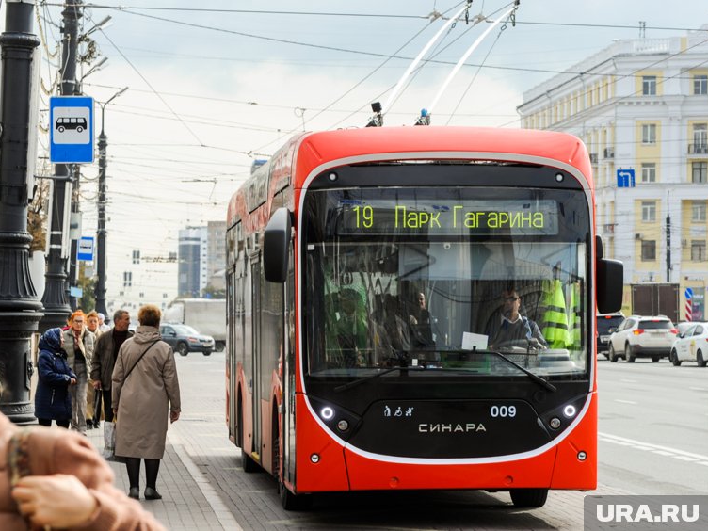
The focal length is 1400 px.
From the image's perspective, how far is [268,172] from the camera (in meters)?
11.8

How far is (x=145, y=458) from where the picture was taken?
11039 mm

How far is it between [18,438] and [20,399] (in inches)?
397

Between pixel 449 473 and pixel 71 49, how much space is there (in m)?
18.7

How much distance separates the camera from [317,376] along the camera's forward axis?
9.66 m

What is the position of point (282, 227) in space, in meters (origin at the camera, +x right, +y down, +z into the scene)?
(-0.48, -0.26, 9.41)

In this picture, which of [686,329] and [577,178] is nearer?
[577,178]

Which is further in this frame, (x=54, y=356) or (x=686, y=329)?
(x=686, y=329)

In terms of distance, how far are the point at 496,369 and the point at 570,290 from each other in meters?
0.80

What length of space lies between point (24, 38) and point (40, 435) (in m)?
9.65

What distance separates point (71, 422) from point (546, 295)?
9.48 meters

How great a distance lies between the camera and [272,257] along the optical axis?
9297mm

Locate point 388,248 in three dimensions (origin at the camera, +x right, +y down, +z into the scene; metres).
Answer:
(0.24, -0.12, 9.73)

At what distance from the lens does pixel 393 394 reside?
9633mm

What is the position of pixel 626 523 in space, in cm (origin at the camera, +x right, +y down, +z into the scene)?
(196, 186, 1007)

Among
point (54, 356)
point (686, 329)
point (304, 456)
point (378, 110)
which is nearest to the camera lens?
point (304, 456)

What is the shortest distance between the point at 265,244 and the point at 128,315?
482 centimetres

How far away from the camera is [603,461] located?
15023 mm

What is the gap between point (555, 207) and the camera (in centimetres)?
1000

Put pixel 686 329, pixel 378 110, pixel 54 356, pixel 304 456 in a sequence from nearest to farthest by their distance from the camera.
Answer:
pixel 304 456
pixel 378 110
pixel 54 356
pixel 686 329

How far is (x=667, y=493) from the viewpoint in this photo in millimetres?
12187

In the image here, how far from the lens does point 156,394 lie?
11.1 meters

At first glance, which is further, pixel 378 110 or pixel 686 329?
pixel 686 329
